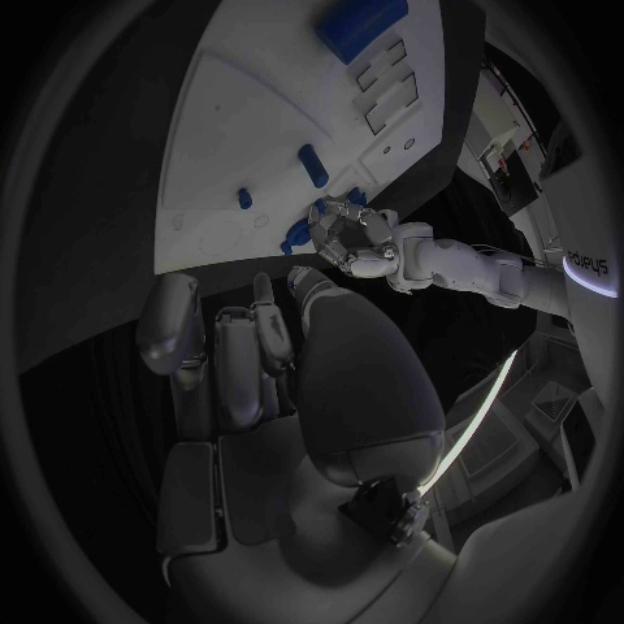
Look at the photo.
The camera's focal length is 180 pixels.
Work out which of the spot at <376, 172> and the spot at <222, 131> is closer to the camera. spot at <222, 131>
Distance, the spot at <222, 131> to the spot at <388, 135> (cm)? 21.2
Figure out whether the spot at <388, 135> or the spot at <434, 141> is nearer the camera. spot at <388, 135>
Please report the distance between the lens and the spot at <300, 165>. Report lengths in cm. 16.7
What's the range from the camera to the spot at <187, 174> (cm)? 10.4
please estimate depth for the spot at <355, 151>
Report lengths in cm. 19.7
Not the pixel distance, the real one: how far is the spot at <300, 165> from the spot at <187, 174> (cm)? 11.6
